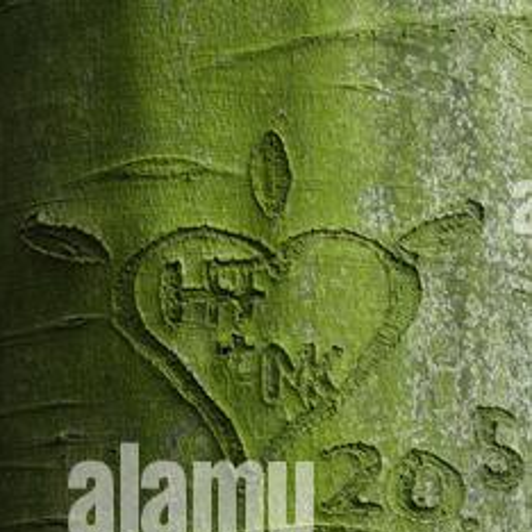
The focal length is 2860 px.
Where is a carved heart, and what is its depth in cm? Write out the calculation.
Location: (264, 326)
Endpoints: (121, 328), (414, 317)
Span in the image = √((414 - 121)² + (328 - 317)²) = 293 px
True span ≈ 20.3 cm
Depth = focal length · true span / span in the image = 2860 · 20.3 / 293 = 198.2 cm
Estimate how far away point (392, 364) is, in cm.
197.3
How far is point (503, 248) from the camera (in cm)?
201.2
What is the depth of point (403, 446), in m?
1.970
